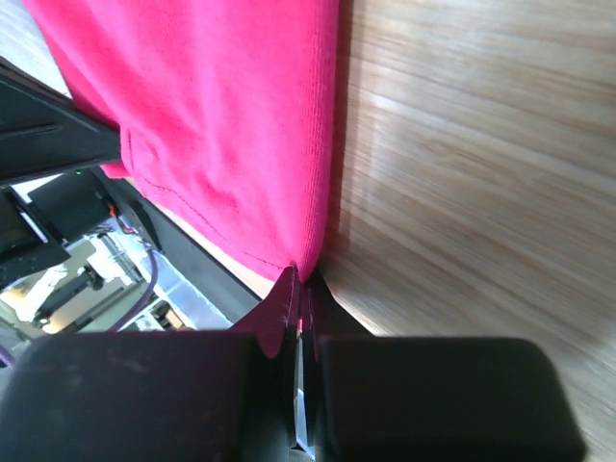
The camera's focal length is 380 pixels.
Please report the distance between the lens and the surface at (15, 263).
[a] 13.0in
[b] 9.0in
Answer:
a
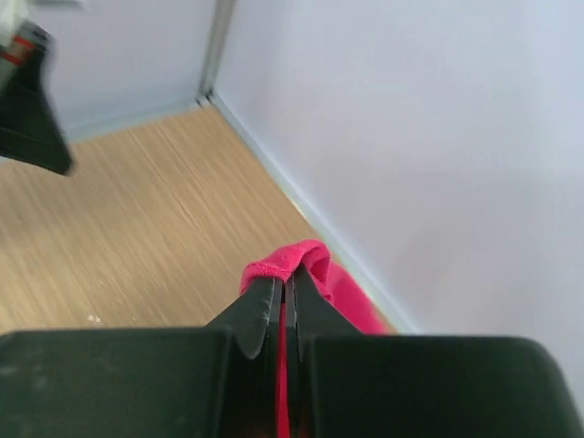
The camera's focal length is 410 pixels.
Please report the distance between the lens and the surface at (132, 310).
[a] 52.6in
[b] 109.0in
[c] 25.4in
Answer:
c
